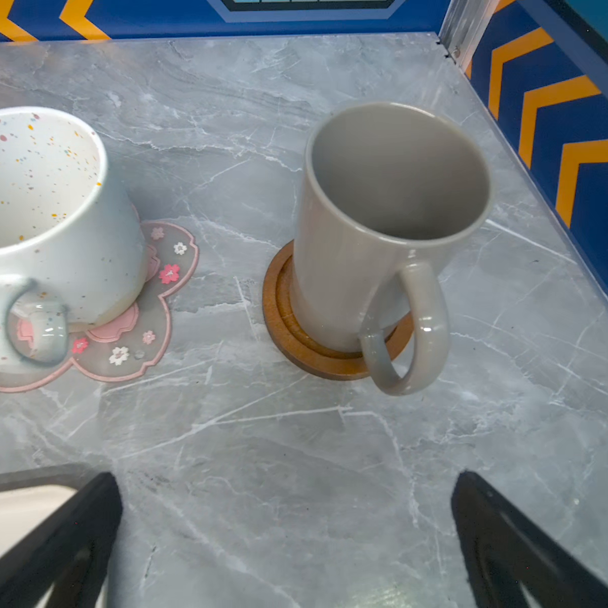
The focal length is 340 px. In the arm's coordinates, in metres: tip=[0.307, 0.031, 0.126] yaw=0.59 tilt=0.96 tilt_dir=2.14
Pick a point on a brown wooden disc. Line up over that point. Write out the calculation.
Brown wooden disc: at (285, 326)
Where the gripper would land: (277, 489)
Offset right in the image ≈ 0.005 m
Offset up in the image ≈ 0.090 m
Image right, in the arm's axes = (cos(yaw), sin(yaw)) = (cos(0.59), sin(0.59)) = (0.831, 0.556)
Image up, in the arm's axes = (-sin(yaw), cos(yaw)) = (-0.556, 0.831)
Move = offset right × image right + offset up × image up = 0.005 × (0.831, 0.556) + 0.090 × (-0.556, 0.831) = (-0.046, 0.078) m
Target = tip + move = (0.307, 0.031) + (-0.046, 0.078) = (0.261, 0.109) m
Distance to move = √((-0.046)² + 0.078²) = 0.091 m
Already lined up (within 0.02 m)? 0.091 ≥ 0.02, so no
